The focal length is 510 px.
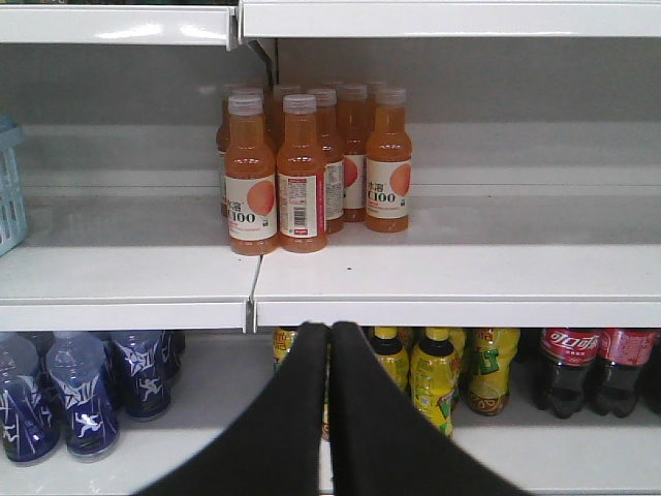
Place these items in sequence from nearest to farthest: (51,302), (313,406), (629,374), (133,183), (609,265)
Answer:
1. (313,406)
2. (51,302)
3. (609,265)
4. (629,374)
5. (133,183)

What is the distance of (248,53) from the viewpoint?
794mm

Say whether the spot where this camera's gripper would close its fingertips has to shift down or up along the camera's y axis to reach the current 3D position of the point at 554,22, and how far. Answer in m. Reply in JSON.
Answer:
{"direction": "up", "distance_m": 0.211}

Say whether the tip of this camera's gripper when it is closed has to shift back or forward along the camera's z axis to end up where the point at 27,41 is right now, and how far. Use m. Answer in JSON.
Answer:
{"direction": "forward", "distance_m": 0.319}

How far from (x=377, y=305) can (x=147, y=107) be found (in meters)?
0.516

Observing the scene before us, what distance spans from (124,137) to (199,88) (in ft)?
0.497

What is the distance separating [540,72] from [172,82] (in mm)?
578

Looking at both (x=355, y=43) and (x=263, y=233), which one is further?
(x=355, y=43)

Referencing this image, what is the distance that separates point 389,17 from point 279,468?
437mm

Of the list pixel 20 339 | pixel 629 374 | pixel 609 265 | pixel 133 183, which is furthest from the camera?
pixel 133 183

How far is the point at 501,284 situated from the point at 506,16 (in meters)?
0.293

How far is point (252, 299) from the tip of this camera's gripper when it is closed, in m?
0.458

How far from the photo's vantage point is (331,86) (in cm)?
72.0

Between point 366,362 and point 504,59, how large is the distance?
0.806 metres

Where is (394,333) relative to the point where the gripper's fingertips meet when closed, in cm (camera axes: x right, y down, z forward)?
(8.7, 10.4, 55.8)

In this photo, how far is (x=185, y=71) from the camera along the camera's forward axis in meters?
0.804

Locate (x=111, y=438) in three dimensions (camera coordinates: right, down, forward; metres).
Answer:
(-0.311, 0.295, 0.738)

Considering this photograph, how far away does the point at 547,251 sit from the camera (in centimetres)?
67.1

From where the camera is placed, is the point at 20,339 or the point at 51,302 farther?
the point at 20,339

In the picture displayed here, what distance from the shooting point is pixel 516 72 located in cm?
80.6

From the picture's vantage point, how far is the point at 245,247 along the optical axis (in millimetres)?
659

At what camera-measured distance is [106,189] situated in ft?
2.839

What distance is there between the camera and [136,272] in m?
0.621

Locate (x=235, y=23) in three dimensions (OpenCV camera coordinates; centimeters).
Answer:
(-8.2, -18.5, 45.4)

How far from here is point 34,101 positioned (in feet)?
2.684

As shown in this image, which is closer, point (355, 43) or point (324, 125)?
point (324, 125)

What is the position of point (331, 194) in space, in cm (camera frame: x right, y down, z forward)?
(0.3, -5.1, 69.3)
